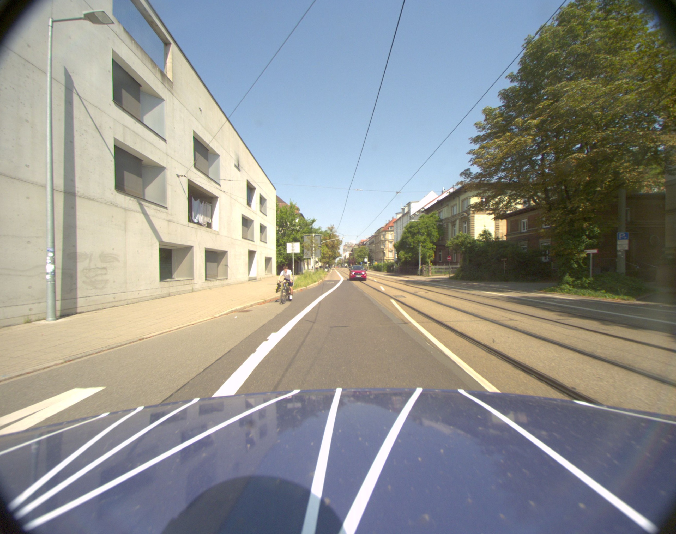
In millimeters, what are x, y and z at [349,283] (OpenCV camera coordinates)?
(898, 1218, 21059)

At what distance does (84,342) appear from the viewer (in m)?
5.59

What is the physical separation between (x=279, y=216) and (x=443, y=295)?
30.6 m

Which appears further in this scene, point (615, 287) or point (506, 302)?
point (615, 287)

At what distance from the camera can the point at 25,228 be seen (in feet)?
20.8

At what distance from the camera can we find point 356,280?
77.1 ft

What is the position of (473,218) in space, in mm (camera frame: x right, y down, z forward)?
(18962, -7265, 33647)

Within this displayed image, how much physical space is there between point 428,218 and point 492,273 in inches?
758

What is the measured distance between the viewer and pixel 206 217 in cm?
1610

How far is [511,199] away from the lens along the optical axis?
16254 millimetres

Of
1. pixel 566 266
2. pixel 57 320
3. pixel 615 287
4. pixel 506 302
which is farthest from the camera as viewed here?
pixel 566 266

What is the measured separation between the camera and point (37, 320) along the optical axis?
659 centimetres

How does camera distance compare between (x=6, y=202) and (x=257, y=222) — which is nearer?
(x=6, y=202)

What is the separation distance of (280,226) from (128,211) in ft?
91.2

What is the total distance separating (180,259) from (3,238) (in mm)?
7261

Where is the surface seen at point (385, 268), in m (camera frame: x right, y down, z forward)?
(12.33, -0.26, 64.18)

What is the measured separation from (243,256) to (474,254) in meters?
22.3

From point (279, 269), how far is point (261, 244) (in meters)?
11.0

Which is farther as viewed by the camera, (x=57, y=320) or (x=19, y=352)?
(x=57, y=320)

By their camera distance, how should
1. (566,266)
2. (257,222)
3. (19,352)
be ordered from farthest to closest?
(257,222) > (566,266) > (19,352)

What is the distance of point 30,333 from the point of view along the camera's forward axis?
5.99 m

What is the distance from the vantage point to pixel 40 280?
6.65 meters

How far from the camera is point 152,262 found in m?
10.7
